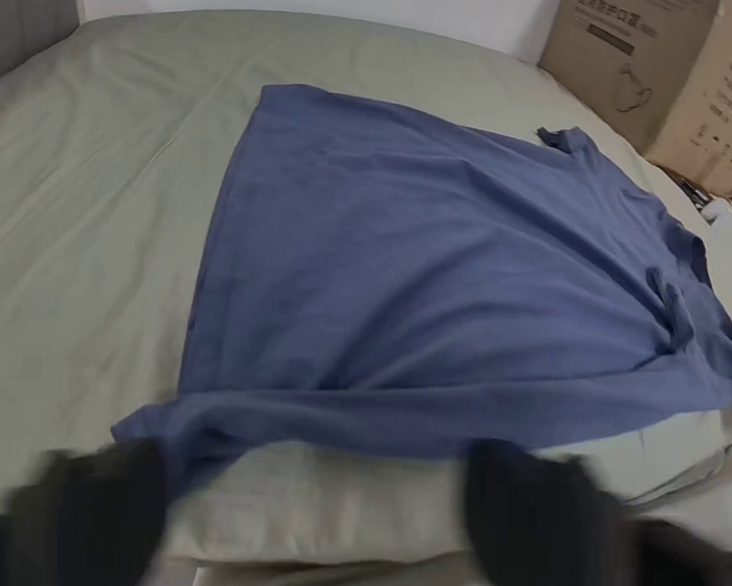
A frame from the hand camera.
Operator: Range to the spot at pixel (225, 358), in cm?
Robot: 20.5 cm
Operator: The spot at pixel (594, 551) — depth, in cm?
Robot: 5.3 cm
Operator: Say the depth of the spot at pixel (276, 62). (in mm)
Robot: 530 mm
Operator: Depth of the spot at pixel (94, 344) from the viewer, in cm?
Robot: 18.9 cm
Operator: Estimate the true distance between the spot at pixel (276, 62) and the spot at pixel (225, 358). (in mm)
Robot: 533 mm
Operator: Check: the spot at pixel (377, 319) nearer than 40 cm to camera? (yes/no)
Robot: Yes
